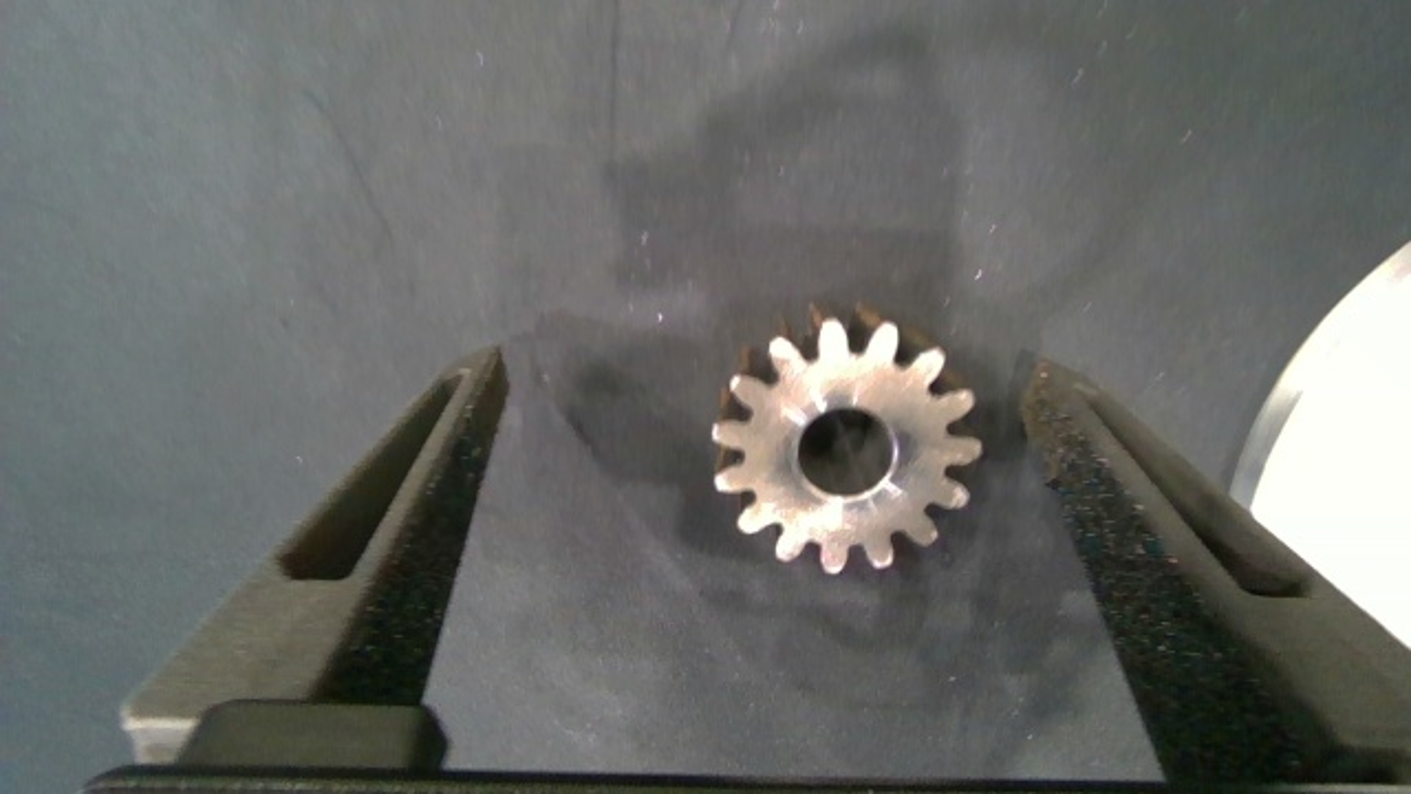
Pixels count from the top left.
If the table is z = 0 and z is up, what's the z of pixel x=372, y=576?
Measured up from the table, pixel x=372, y=576 is at 6.8 cm.
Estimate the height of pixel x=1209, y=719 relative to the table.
Pixel x=1209, y=719 is 6.6 cm above the table.
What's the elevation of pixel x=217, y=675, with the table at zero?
Measured up from the table, pixel x=217, y=675 is at 8.0 cm.
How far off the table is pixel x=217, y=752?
Relative to the table, the height of pixel x=217, y=752 is 8.7 cm.
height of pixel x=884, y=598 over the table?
Pixel x=884, y=598 is 0.0 cm above the table.
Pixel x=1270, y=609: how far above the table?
Measured up from the table, pixel x=1270, y=609 is at 6.4 cm.
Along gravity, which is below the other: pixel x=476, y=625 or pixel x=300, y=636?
The one that's lower is pixel x=476, y=625.
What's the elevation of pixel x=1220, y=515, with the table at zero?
Pixel x=1220, y=515 is 5.0 cm above the table.
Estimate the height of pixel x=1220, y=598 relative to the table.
Relative to the table, the height of pixel x=1220, y=598 is 6.3 cm.
